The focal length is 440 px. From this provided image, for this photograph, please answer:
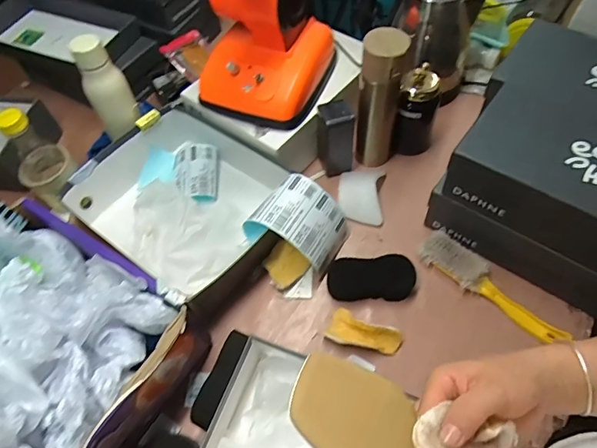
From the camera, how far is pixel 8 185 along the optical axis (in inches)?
30.21

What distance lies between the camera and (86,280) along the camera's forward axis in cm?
57.7

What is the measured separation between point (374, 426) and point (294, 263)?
0.378 metres

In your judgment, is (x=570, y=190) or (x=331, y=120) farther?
(x=331, y=120)

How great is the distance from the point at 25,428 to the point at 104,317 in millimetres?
134

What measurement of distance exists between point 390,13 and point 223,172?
0.430m

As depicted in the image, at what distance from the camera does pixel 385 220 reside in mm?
719

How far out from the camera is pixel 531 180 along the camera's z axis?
51.4 cm

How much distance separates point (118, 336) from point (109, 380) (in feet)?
0.185

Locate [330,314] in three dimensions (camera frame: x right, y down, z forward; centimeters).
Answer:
(4.8, 13.6, 65.6)

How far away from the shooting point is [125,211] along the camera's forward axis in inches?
29.69

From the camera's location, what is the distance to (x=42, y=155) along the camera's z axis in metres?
0.698

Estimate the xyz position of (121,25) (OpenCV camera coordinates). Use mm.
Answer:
(-356, -399, 875)

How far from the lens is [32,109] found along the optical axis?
2.672 feet

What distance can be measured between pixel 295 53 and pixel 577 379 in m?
0.561

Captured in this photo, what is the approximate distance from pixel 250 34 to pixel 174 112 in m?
0.199

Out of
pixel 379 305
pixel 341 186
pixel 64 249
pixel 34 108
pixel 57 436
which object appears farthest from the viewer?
pixel 34 108

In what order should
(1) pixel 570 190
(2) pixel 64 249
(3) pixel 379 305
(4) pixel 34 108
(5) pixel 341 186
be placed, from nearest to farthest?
(1) pixel 570 190 < (2) pixel 64 249 < (3) pixel 379 305 < (5) pixel 341 186 < (4) pixel 34 108

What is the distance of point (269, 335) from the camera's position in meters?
0.632

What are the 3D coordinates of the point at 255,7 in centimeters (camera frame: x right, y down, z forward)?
(-6.3, -31.3, 63.0)

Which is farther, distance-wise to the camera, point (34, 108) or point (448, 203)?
point (34, 108)

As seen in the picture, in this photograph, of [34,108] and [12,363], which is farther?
[34,108]

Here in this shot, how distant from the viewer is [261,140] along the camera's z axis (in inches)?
27.04
